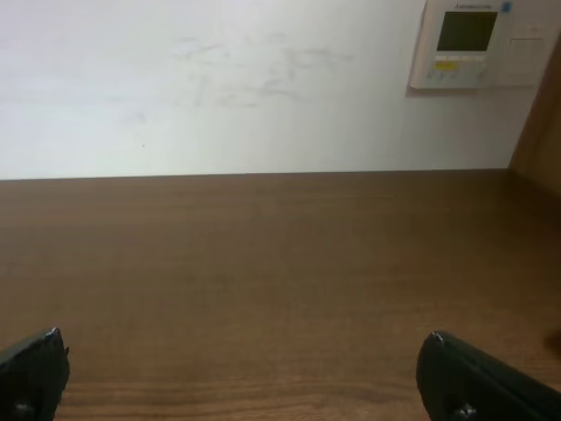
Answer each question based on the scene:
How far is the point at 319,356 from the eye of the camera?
31.3 centimetres

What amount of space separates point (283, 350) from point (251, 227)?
19.6 cm

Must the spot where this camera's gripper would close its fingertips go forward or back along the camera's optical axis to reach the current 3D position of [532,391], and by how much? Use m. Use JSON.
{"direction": "back", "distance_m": 0.027}

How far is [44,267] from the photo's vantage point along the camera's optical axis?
382 millimetres

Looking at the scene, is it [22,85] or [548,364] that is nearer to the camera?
[548,364]

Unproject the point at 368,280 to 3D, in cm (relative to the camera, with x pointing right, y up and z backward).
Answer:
(9.0, -7.2, -40.5)

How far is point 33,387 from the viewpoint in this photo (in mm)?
75

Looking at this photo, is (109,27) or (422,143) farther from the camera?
(422,143)

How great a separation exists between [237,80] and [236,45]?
0.048 meters

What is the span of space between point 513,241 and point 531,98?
306 mm

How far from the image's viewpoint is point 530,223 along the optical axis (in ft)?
1.772

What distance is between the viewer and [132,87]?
1.743 feet

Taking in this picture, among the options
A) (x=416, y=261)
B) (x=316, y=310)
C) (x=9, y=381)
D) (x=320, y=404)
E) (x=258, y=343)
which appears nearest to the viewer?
(x=9, y=381)

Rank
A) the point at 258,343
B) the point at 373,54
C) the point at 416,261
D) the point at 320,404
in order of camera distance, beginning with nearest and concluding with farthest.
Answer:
the point at 320,404 → the point at 258,343 → the point at 416,261 → the point at 373,54

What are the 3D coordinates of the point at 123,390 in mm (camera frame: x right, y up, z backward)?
(-116, -132, -268)

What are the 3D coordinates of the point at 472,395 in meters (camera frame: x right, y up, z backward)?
(0.038, -0.037, -0.079)

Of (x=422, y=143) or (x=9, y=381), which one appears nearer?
(x=9, y=381)

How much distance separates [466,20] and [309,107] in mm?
251

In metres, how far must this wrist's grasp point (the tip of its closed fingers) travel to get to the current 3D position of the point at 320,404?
0.212

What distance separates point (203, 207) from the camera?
1.707ft

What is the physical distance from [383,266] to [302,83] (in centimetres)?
30.4

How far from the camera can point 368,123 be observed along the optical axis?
63.1 cm

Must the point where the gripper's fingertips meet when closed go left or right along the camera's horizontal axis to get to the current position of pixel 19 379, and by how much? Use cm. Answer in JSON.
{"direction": "left", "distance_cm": 4.2}

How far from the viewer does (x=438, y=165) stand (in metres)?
0.695

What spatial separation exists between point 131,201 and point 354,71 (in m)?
0.383

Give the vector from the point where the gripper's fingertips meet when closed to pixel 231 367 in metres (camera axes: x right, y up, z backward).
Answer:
(-0.028, -0.089, -0.200)

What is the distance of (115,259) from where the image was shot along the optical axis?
404mm
